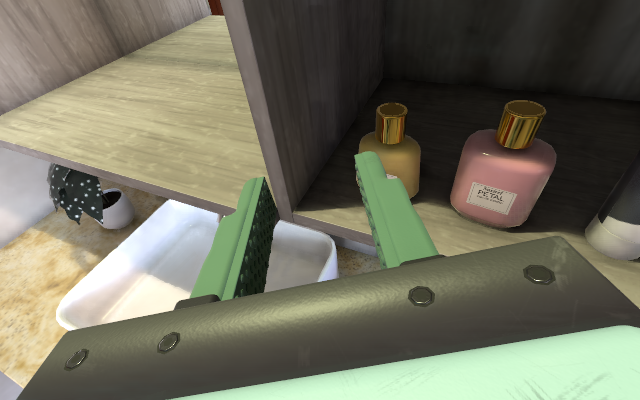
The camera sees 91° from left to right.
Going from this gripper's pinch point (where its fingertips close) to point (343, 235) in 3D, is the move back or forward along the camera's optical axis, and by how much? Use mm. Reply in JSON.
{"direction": "forward", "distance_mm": 130}

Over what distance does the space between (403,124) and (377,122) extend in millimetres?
20

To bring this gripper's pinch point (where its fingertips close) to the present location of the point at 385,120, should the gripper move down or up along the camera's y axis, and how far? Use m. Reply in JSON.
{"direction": "up", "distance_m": 0.052}

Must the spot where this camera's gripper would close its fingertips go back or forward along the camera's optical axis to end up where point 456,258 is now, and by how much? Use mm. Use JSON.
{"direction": "back", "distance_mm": 89}

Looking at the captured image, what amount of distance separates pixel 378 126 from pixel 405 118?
0.83 inches

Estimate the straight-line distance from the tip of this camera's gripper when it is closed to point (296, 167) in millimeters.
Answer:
130

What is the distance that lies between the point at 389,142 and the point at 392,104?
30 millimetres

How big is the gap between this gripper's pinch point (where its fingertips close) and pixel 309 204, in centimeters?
14.6

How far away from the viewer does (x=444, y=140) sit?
349 millimetres

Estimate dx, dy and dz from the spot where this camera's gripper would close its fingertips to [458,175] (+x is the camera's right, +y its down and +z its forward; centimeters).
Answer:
(11.3, -1.1, 9.7)

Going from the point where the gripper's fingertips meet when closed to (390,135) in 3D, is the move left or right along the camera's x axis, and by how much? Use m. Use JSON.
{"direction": "right", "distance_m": 0.058}

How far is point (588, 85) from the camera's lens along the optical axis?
1.241 feet

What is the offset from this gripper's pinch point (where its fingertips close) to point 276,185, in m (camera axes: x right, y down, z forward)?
(-0.035, -0.004, 0.121)

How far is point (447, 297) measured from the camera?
0.185 feet

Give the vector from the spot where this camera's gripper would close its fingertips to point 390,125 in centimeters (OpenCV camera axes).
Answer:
(5.7, -4.9, 8.7)

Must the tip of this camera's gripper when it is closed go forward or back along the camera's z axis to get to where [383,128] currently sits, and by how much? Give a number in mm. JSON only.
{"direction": "forward", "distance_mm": 92}

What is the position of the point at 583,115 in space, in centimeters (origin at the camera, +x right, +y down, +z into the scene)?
(30.0, -9.6, 35.8)

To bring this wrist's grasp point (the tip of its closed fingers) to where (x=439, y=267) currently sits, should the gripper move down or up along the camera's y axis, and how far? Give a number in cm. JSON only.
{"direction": "down", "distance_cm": 2.2}

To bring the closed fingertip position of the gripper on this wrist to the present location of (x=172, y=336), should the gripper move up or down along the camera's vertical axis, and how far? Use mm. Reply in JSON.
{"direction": "down", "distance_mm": 36}

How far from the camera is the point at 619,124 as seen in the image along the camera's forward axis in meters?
0.340
